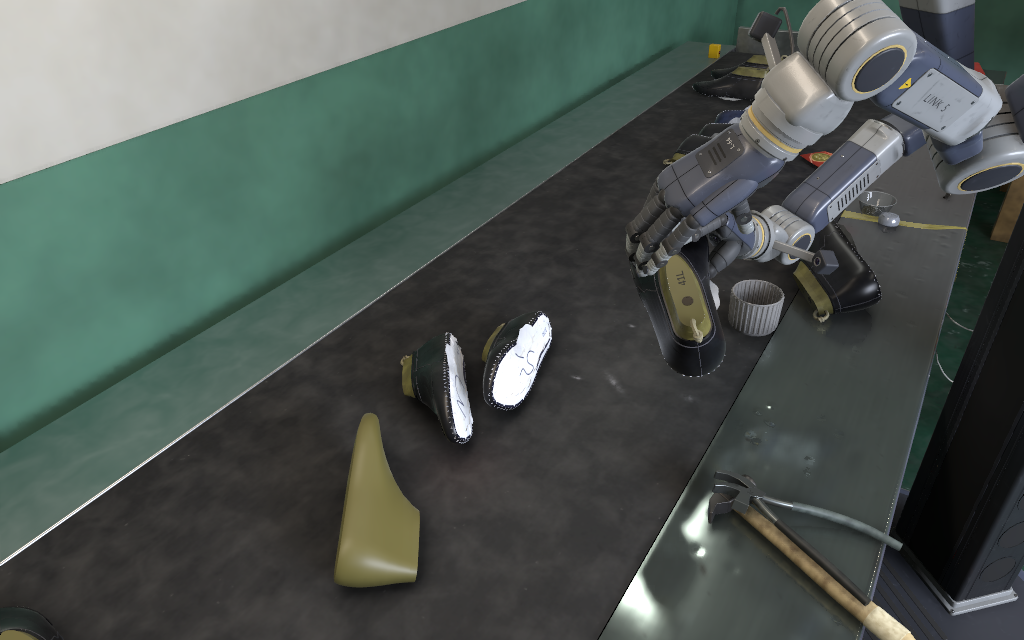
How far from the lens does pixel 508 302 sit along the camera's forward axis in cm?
126.7

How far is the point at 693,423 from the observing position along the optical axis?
0.99m

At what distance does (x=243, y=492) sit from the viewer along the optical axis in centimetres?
91.9

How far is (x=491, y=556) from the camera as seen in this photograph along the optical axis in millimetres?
821

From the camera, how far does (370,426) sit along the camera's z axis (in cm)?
87.8

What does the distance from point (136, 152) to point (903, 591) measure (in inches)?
58.31

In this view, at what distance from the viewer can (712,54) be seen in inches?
99.67

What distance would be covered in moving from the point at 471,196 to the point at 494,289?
415mm

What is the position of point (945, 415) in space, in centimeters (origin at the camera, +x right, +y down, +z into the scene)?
(70.3, 15.5, 114.7)

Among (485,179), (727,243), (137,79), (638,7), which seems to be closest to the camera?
(727,243)

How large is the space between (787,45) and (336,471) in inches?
92.62

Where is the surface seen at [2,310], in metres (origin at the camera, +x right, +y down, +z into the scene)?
(-0.735, -0.014, 1.021)

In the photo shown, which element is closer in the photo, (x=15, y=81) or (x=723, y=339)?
(x=723, y=339)

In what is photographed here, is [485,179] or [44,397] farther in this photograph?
[485,179]

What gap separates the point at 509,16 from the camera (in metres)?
1.86

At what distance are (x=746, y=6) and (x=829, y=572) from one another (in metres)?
3.26

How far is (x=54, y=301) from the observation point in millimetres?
1080

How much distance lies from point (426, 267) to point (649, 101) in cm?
113.1

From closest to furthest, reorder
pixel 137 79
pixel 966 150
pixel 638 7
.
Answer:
pixel 966 150
pixel 137 79
pixel 638 7

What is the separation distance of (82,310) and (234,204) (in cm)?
31.9

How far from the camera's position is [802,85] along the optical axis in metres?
0.57

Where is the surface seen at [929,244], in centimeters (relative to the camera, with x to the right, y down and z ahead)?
(80.9, -14.6, 137.2)

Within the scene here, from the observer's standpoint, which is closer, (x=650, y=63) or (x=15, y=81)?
(x=15, y=81)
